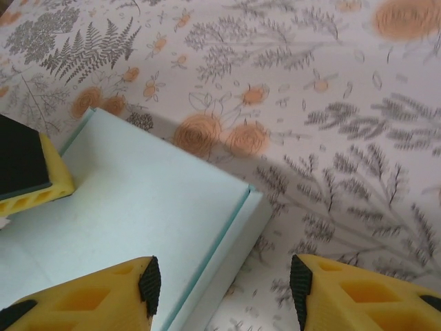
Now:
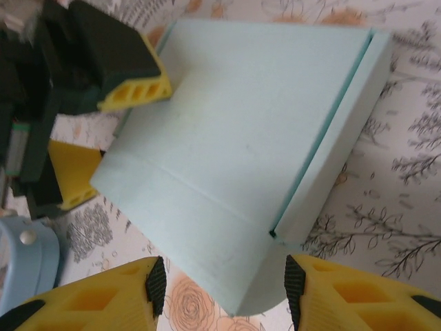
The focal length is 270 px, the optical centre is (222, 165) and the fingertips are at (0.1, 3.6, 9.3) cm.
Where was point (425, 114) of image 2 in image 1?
[302, 241]
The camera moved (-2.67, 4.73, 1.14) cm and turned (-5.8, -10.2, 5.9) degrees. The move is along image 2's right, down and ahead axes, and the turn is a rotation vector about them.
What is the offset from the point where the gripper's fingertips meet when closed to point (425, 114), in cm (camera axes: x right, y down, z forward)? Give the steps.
In image 1: (302, 241)
Lens distortion: small
Corrected for the turn = (302, 241) rotated by (5.8, 10.2, -5.9) degrees = (362, 205)
Disparity in y = 205 - 114 = 91 px
Pixels from centre = 205 - 165 = 40 px
Depth = (focal length × move down - pixels from centre × move ahead) / disparity = (270 × 4.73 - 40 × 1.14) / 91 = (1277.1 - 45.6) / 91 = 1231.5 / 91 = 13.5 cm
Right of the camera ≈ 10.3 cm
Down from the camera ≈ -2.6 cm
From the fingertips = (right, down, depth) - fingertips = (10.3, -2.6, 13.5) - (0.1, 3.6, 9.3) = (10.2, -6.2, 4.2) cm
Would the fingertips close on that exact spot? no
